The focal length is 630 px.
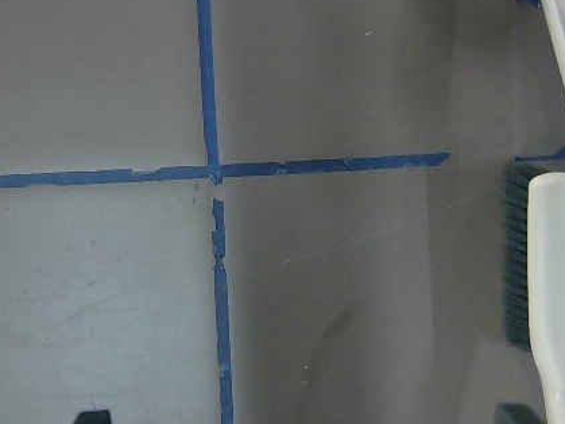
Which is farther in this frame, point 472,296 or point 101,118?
point 472,296

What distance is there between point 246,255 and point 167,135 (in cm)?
11.1

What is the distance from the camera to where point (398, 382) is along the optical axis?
0.51 metres

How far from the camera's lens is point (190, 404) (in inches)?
19.63

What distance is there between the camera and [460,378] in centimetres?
51.8

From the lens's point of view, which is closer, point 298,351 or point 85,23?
point 85,23

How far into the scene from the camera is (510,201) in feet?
1.66

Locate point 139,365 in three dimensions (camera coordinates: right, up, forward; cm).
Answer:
(-11.3, -12.1, 49.1)

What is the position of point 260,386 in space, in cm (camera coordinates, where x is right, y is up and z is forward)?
(-1.7, -14.0, 50.2)

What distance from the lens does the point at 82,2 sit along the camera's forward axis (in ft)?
1.50

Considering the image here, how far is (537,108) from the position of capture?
499mm

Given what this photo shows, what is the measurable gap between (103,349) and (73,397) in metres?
0.05

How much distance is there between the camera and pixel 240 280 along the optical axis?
1.612ft

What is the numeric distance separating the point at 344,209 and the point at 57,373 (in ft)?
0.85

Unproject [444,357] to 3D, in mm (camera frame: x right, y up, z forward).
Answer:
(130, -117, 514)

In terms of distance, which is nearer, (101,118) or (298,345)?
(101,118)

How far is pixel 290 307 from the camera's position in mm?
498

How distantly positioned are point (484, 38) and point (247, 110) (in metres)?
0.19

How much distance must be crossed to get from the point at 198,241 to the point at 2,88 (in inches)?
7.38

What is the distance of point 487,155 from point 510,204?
1.70 inches

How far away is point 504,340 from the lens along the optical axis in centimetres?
51.8
